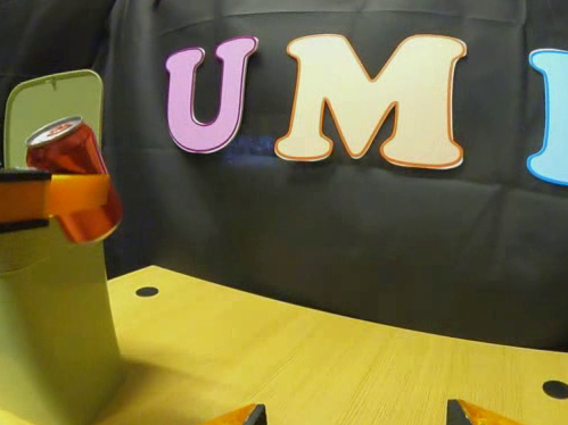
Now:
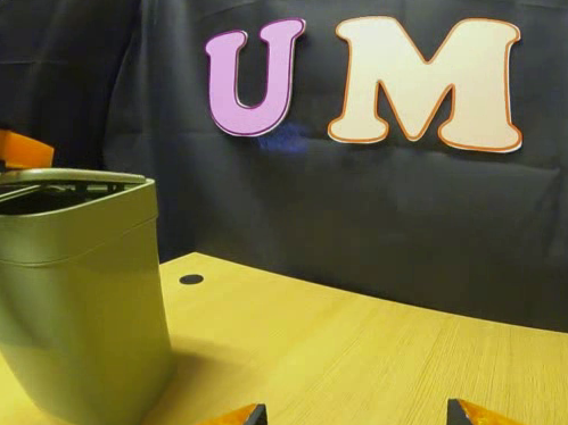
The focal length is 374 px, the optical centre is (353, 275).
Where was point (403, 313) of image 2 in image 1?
[347, 326]
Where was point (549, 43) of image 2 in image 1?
[496, 58]
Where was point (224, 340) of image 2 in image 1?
[174, 350]
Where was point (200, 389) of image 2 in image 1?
[149, 394]
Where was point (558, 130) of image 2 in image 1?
[501, 145]
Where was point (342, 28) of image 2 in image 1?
[292, 47]
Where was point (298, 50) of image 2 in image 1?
[251, 68]
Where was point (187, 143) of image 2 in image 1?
[147, 159]
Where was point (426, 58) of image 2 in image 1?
[371, 76]
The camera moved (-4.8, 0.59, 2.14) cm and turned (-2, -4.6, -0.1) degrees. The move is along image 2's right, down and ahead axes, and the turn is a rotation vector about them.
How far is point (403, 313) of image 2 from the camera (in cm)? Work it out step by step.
In image 1: (347, 326)
Lens distortion: too large to triangulate
Depth ≈ 69.0 cm
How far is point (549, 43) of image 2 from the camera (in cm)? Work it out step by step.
In image 1: (496, 58)
Lens distortion: too large to triangulate
Depth ≈ 47.1 cm
